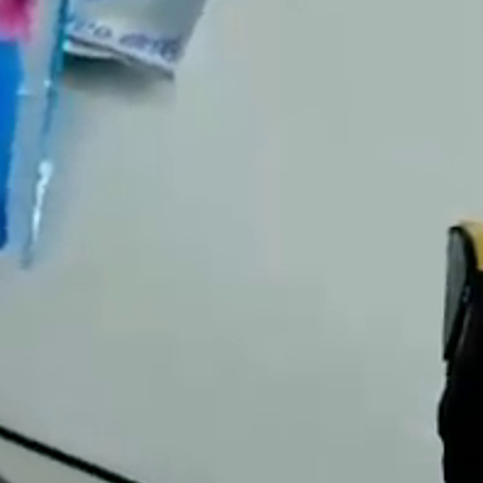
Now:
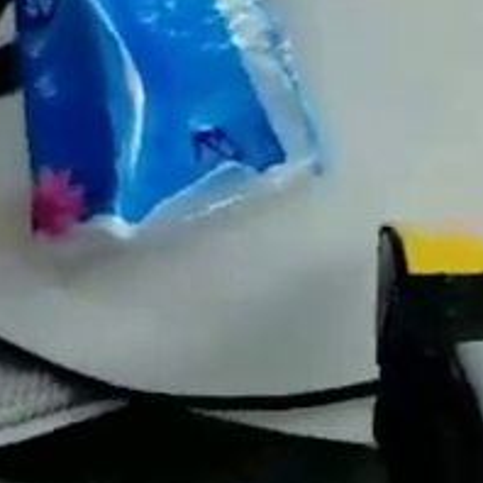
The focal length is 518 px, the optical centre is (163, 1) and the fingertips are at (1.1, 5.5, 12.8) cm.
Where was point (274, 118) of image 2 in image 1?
[11, 210]
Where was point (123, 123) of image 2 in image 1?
out of view
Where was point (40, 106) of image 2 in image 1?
out of view
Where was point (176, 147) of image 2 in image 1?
out of view
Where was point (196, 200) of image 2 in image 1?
out of view
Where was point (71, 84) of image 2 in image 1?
out of view
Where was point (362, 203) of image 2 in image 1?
[32, 310]
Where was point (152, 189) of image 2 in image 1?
out of view
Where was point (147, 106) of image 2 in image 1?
out of view
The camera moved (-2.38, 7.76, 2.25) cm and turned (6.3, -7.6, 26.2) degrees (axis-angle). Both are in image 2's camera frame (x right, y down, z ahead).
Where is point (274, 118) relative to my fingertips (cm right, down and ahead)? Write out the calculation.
Match in image 1: (11, 210)
Lens distortion: too large to triangulate
Estimated depth: about 15.5 cm
Right of the camera = (x - centre x) * depth / focal length = (274 - 163) * 15.5 / 518 = 3.3 cm
Down from the camera = (y - centre y) * depth / focal length = (118 - 1) * 15.5 / 518 = 3.5 cm
From the fingertips = (right, down, depth) - fingertips = (3.3, 3.5, 15.5) - (1.1, 5.5, 12.8) = (2.2, -2.0, 2.7) cm
Would the fingertips close on that exact spot? no
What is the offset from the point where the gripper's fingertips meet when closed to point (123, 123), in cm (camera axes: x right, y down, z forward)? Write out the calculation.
Match in image 1: out of view, so can't triangulate
Estimated depth: about 15.5 cm
Right of the camera = (x - centre x) * depth / focal length = (123 - 163) * 15.5 / 518 = -1.2 cm
Down from the camera = (y - centre y) * depth / focal length = (123 - 1) * 15.5 / 518 = 3.7 cm
From the fingertips = (right, down, depth) - fingertips = (-1.2, 3.7, 15.5) - (1.1, 5.5, 12.8) = (-2.3, -1.8, 2.7) cm
Would the fingertips close on that exact spot? no
